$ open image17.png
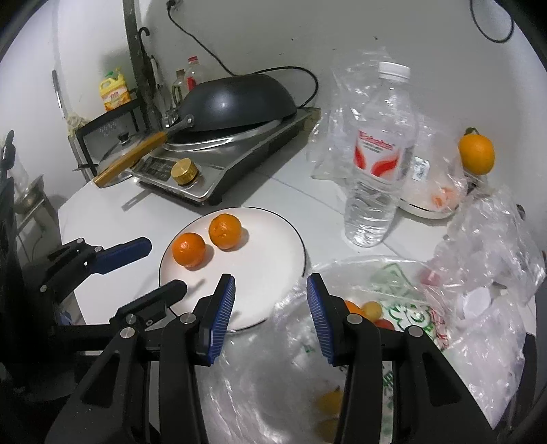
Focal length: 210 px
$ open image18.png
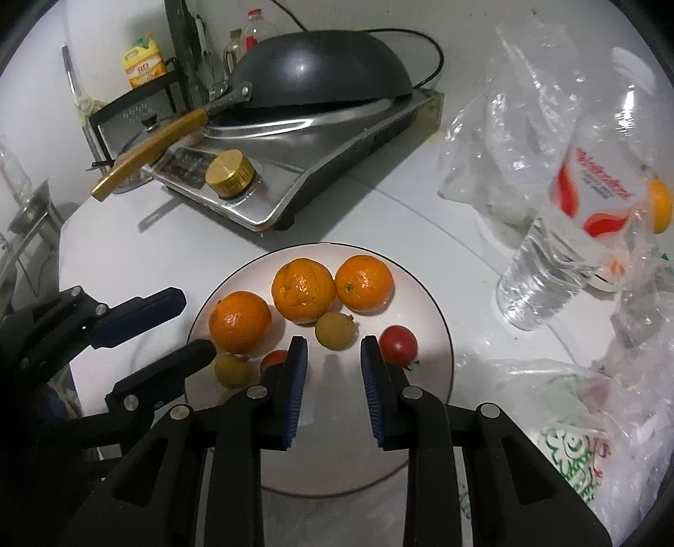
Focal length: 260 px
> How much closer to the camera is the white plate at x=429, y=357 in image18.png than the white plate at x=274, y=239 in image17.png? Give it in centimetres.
12.1
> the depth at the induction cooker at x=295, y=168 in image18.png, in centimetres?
19.5
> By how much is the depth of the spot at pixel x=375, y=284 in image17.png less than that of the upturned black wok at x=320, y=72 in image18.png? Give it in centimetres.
3.6
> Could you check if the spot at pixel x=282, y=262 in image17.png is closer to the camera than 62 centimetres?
yes
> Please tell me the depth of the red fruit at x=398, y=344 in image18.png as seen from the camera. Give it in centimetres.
15.0
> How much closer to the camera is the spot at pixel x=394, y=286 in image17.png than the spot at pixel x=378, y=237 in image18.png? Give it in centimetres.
4.8
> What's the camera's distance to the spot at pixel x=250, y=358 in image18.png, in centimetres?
17.2
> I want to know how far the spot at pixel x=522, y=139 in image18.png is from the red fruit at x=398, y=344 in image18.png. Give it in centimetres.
19.9
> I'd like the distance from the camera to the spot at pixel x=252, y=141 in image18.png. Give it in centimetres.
23.8
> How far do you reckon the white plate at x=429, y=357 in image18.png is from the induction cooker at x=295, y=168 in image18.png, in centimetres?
17.1
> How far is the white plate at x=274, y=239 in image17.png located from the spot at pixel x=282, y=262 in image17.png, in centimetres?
3.5
